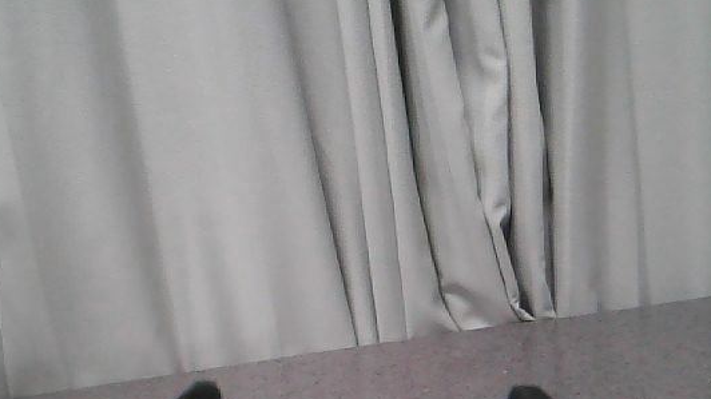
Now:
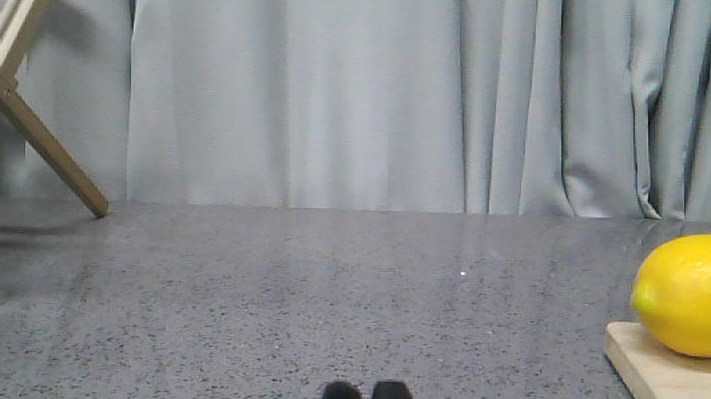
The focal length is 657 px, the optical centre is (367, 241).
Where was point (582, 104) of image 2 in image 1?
[445, 232]
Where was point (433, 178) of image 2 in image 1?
[321, 319]
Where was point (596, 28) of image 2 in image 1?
[444, 167]
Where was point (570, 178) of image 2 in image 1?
[448, 295]
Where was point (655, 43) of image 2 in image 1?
[498, 173]
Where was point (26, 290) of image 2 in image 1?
out of view
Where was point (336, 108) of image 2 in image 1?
[214, 268]
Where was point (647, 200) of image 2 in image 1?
[519, 307]
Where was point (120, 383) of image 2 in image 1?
out of view
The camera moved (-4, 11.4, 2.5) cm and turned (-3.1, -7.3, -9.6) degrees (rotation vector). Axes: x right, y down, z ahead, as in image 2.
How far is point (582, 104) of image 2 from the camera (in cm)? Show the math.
In image 1: (445, 232)
Lens distortion: small
Corrected for the turn = (445, 232) rotated by (3.1, 7.3, 9.6) degrees = (535, 216)
Parallax in y = 216 - 104 = 112 px
Pixels from centre = 216 - 241 = -25 px
Depth = (focal length * move down - pixels from centre * move ahead) / parallax = (657 * 11.4 - (-25) * 2.5) / 112 = (7489.8 - (-62.5)) / 112 = 7552.3 / 112 = 67.4 cm
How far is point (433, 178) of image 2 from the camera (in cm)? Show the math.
In image 1: (321, 319)
Lens distortion: small
Corrected for the turn = (321, 319) rotated by (3.1, 7.3, 9.6) degrees = (395, 281)
Parallax in y = 281 - 178 = 103 px
Pixels from centre = 281 - 241 = 40 px
Depth = (focal length * move down - pixels from centre * move ahead) / parallax = (657 * 11.4 - 40 * 2.5) / 103 = (7489.8 - 100) / 103 = 7389.8 / 103 = 71.7 cm
